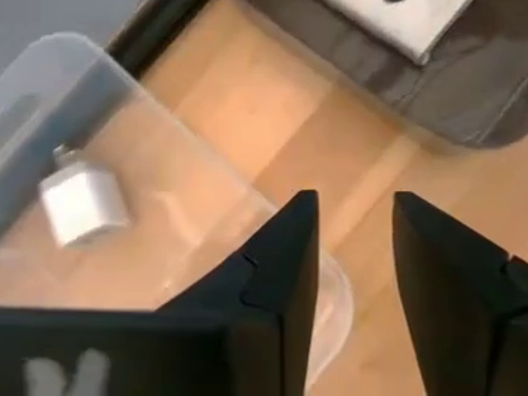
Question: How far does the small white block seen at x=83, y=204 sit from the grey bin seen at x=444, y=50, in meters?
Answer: about 0.213 m

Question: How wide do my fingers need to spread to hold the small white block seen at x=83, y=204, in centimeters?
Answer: about 4.0 cm

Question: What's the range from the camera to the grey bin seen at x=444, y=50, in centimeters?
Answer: about 27.5 cm

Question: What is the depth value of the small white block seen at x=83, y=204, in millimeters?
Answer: about 255 mm

